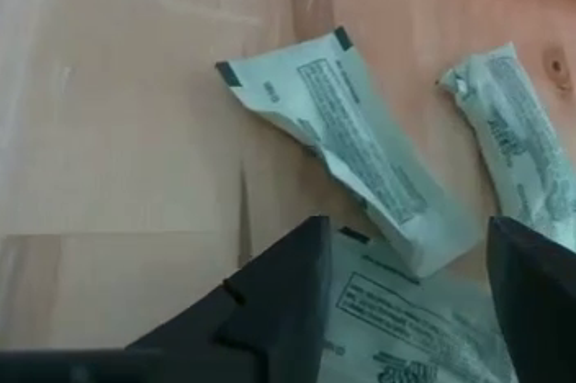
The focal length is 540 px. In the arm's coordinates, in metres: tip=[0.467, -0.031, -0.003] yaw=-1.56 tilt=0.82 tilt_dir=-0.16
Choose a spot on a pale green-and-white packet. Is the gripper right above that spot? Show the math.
Pale green-and-white packet: pixel (414, 369)
Spot straight below the gripper: (421, 245)
Offset right in the image ≈ -0.001 m
Offset up in the image ≈ -0.024 m
Image right, in the arm's axes = (cos(yaw), sin(yaw)) = (cos(-1.56), sin(-1.56)) = (0.011, -1.000)
Image up, in the arm's axes = (-sin(yaw), cos(yaw)) = (1.000, 0.011)
Move = offset right * image right + offset up * image up = -0.001 * (0.011, -1.000) + (-0.024) * (1.000, 0.011) = (-0.024, 0.001) m
Goal = tip + move = (0.467, -0.031) + (-0.024, 0.001) = (0.443, -0.030) m
Distance to move = sqrt((-0.024)^2 + 0.001^2) = 0.024 m
Lined up (within 0.02 m)? 0.024 >= 0.02, so no
